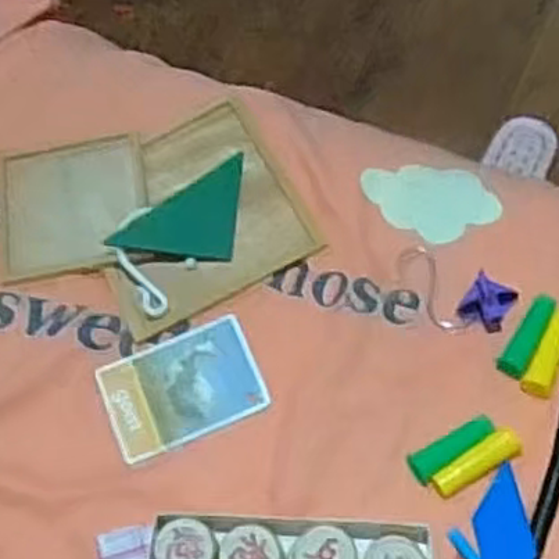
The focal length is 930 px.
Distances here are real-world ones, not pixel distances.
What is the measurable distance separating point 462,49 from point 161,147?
738 millimetres

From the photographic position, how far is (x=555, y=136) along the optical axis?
1.18 metres

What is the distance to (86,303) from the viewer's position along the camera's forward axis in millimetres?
639

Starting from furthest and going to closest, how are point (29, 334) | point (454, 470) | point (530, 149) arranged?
point (530, 149)
point (29, 334)
point (454, 470)

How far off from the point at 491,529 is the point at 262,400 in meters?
0.16

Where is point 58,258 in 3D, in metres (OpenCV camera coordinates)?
(-0.155, -0.014, 0.659)

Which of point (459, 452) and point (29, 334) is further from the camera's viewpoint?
point (29, 334)

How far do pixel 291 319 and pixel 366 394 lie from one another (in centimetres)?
7.2

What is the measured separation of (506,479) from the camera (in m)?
0.55

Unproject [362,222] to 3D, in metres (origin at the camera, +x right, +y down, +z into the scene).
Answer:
(0.058, -0.039, 0.643)

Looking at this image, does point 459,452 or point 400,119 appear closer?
point 459,452

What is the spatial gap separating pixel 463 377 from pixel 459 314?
0.140 feet

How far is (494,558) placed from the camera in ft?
1.74

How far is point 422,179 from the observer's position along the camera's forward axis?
0.66m

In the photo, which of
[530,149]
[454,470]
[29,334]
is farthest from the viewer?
[530,149]

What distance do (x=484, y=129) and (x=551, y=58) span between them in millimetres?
156

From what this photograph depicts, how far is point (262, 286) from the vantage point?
2.077ft

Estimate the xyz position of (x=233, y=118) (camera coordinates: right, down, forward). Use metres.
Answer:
(-0.033, -0.118, 0.689)

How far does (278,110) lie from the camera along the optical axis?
0.69m

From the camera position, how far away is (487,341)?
597 millimetres

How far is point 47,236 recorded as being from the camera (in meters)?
0.66

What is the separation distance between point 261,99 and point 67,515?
0.33 meters

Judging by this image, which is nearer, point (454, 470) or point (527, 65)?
point (454, 470)
